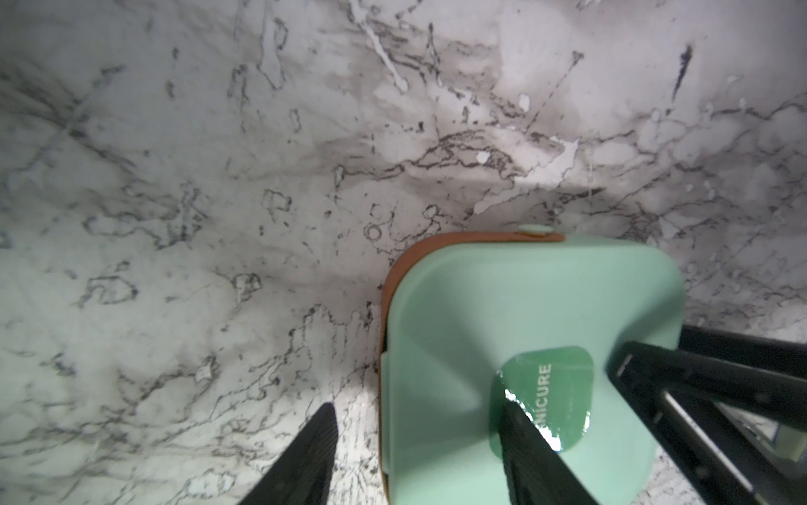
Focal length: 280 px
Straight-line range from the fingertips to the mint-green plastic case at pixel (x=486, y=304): 0.047 m.
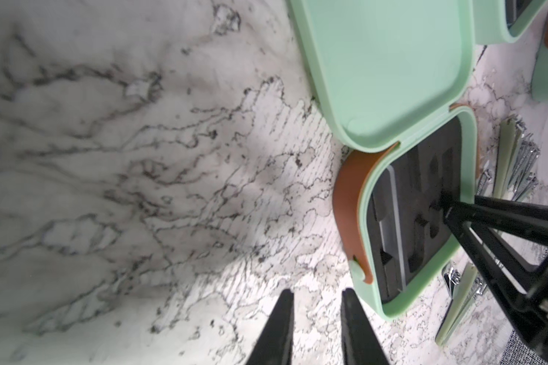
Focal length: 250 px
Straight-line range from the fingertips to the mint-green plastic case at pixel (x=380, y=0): 0.115 m.
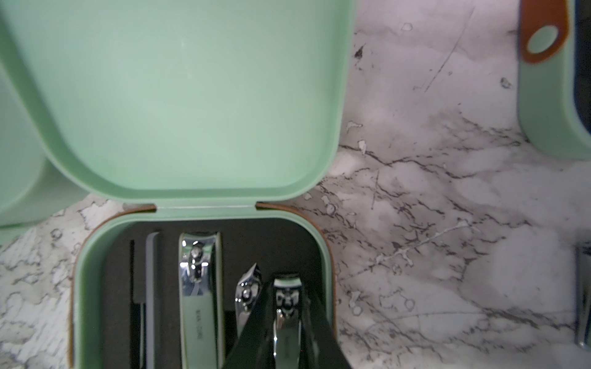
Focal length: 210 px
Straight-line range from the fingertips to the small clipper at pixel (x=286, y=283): 0.015 m.
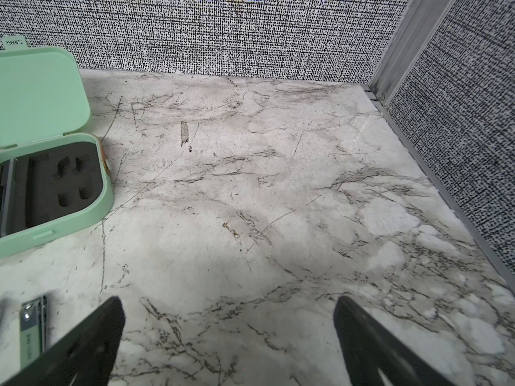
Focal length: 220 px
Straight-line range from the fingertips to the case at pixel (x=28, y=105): 0.274 m.
